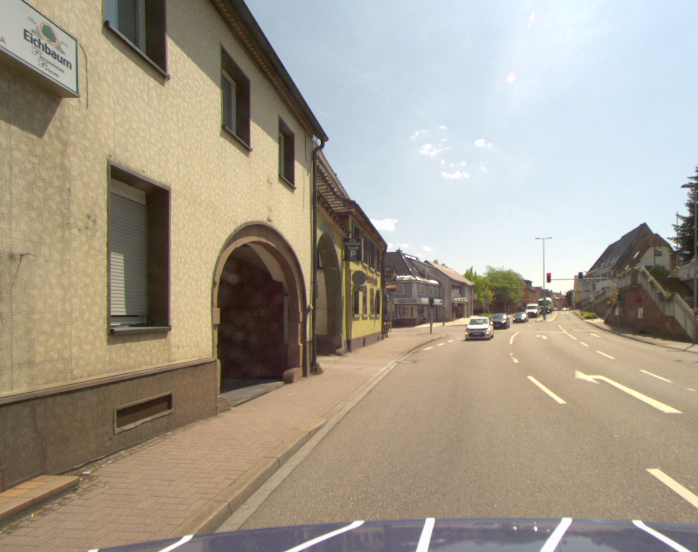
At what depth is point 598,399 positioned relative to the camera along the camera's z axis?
6739 mm

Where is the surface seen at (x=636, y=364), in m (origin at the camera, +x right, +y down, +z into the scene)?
(9.40, 2.83, 11.40)

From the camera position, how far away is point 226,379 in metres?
10.3

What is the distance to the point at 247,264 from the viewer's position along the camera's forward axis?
1079 cm

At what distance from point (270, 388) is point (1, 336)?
647 centimetres

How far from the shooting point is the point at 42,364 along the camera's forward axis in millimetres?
3938

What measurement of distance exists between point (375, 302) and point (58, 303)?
62.2ft

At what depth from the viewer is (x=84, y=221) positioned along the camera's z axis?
448 centimetres

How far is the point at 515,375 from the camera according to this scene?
9.92m

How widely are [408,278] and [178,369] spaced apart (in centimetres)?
5150

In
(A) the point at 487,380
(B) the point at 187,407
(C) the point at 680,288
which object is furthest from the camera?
(C) the point at 680,288

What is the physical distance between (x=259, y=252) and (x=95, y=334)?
169 inches

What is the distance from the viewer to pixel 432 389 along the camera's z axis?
346 inches

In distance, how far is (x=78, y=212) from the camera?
442cm

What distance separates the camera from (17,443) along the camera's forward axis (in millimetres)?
3621

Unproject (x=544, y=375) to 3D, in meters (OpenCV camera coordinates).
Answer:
(5.27, 2.63, 9.80)

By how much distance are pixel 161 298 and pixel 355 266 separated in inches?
494

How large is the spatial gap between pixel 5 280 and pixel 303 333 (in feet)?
22.6

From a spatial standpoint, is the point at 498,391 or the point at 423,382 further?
the point at 423,382

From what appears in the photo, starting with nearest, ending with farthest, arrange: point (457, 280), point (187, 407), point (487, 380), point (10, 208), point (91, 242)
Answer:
point (10, 208)
point (91, 242)
point (187, 407)
point (487, 380)
point (457, 280)

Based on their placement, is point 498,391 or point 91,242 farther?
point 498,391

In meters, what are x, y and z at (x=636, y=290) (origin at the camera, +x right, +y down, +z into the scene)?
(25.15, 1.06, 30.95)

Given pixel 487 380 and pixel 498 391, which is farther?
pixel 487 380
